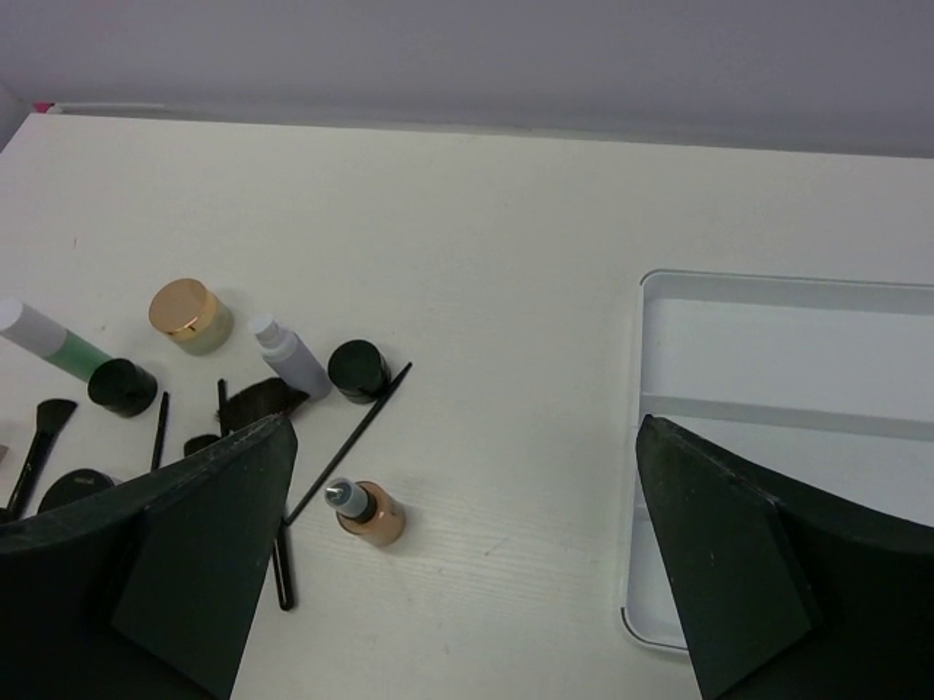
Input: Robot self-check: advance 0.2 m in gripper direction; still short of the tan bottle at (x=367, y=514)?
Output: No.
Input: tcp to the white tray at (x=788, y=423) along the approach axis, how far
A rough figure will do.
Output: 0.15 m.
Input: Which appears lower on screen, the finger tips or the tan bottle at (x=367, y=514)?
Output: The tan bottle at (x=367, y=514).
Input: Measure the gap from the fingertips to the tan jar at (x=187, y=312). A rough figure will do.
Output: 0.42 m.
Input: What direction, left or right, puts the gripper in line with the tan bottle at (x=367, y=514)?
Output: Left.
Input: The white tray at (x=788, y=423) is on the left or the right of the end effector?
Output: Right.
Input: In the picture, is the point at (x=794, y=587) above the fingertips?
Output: No.
